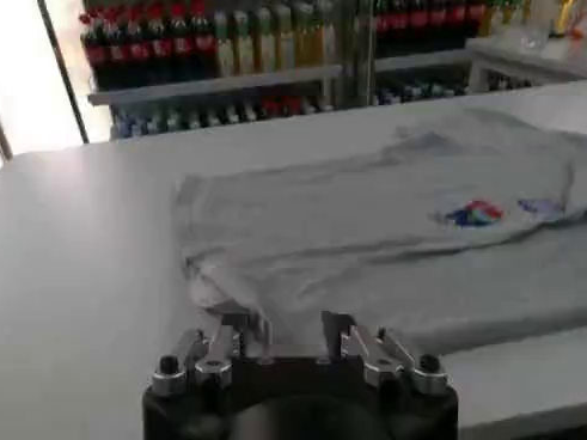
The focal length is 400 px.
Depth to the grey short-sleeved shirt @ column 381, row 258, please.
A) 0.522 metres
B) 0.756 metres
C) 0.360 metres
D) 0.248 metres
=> C
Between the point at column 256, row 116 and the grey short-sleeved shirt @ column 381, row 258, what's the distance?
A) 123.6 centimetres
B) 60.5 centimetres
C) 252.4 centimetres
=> A
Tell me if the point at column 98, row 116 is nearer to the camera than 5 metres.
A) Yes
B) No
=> A
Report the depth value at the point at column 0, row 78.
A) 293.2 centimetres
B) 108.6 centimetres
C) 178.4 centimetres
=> C
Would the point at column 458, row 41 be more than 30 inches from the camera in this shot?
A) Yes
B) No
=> A
